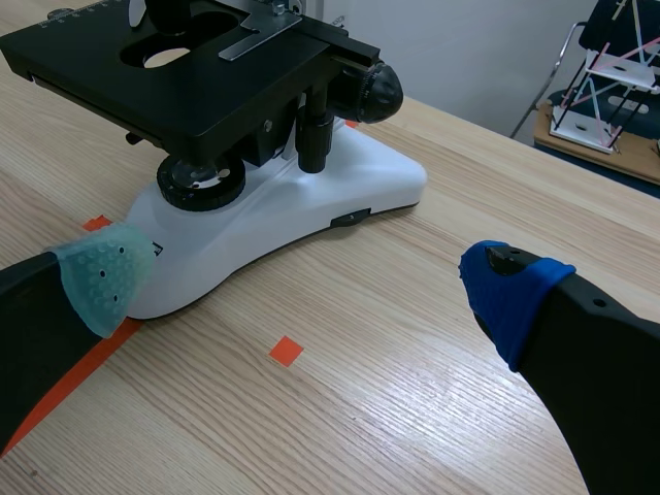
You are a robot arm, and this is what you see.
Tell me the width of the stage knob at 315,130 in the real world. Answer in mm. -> 25
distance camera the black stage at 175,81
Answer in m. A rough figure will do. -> 0.20
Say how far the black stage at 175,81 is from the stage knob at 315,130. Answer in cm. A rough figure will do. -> 10
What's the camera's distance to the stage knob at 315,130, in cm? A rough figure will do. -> 28
